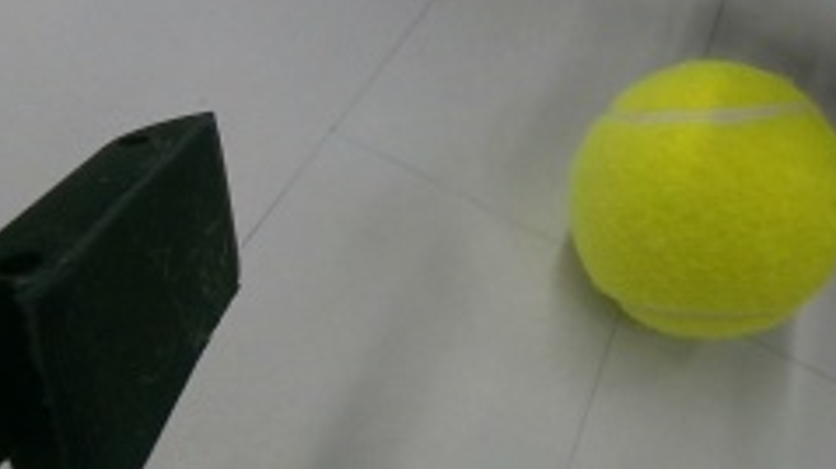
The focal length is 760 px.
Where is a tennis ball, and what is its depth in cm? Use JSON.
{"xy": [711, 176], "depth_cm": 15.5}
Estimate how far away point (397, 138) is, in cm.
21.7
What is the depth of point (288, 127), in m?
0.209
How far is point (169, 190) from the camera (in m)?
0.082
